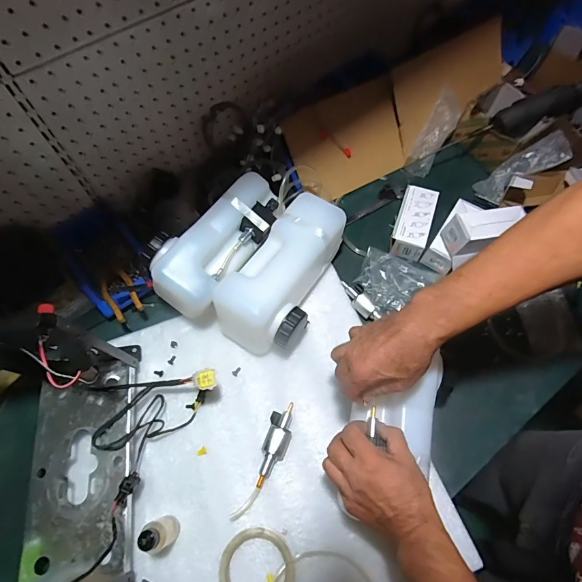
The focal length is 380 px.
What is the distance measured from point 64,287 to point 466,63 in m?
0.90

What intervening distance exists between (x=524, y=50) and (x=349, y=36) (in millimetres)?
482

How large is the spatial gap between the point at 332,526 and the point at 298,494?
6.3 cm

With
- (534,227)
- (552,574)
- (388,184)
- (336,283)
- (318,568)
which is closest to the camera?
(534,227)

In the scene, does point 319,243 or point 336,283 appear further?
point 336,283

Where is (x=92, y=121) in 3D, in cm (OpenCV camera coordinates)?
(-30.3, -25.8, 58.0)

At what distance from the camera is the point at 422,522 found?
39.3cm

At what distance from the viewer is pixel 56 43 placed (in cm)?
47.9

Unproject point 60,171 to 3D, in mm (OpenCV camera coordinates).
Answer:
(-366, -190, 606)

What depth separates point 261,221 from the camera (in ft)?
2.03

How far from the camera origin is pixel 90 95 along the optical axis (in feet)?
1.80

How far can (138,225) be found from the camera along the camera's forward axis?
672mm

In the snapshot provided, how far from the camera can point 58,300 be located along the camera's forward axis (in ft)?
2.03

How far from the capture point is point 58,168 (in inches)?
23.65

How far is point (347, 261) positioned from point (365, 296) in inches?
3.50

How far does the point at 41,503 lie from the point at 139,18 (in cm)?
66.6

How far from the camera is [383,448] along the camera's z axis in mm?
468

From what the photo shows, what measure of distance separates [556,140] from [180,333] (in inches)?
29.84

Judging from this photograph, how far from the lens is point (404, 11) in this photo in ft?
2.71

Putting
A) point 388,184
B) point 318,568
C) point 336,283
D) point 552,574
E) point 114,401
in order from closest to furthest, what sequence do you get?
point 552,574 → point 318,568 → point 114,401 → point 336,283 → point 388,184

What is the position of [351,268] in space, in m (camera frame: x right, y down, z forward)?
(0.113, -0.042, 0.708)

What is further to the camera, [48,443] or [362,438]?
[48,443]

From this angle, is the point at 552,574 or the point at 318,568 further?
the point at 318,568
